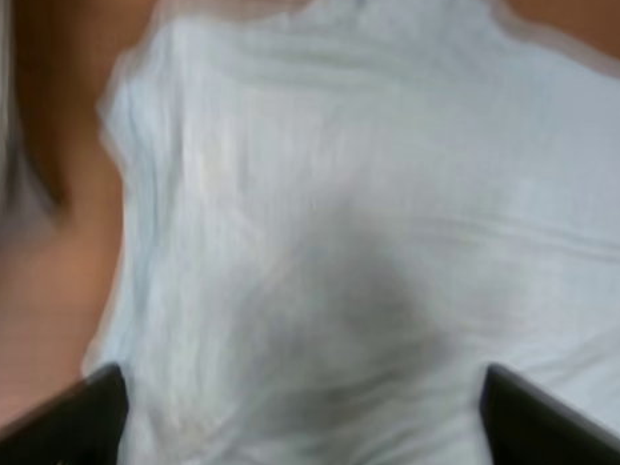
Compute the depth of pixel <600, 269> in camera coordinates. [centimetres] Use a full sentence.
The distance from the camera to pixel <600, 269> is 44.0 cm.
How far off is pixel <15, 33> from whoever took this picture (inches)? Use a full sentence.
From the lens, pixel <15, 33> is about 9.4 in away.
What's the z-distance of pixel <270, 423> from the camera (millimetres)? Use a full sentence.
The estimated depth of pixel <270, 423> from the camera is 309 mm.
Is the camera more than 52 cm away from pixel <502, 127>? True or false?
False.
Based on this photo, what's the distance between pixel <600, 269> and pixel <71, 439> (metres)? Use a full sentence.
In the real scene, pixel <600, 269> and pixel <71, 439> are separated by 0.500 m, point to point.
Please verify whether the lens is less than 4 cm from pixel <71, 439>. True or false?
False.
